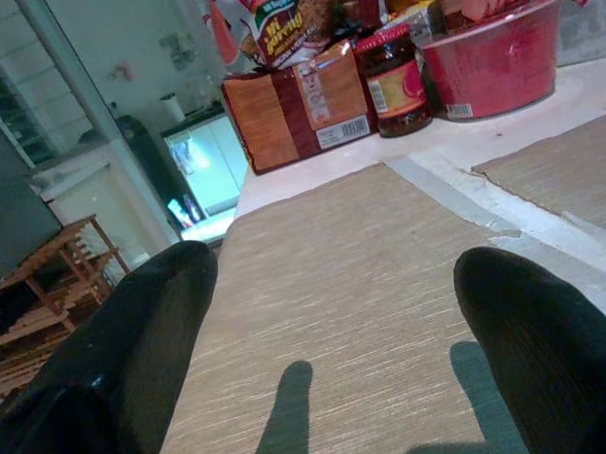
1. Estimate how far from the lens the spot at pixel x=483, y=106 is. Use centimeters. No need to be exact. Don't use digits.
thirty-eight centimetres
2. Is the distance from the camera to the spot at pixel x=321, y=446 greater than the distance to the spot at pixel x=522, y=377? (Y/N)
Y
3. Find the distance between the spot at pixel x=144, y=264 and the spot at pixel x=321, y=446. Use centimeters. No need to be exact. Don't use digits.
ten centimetres
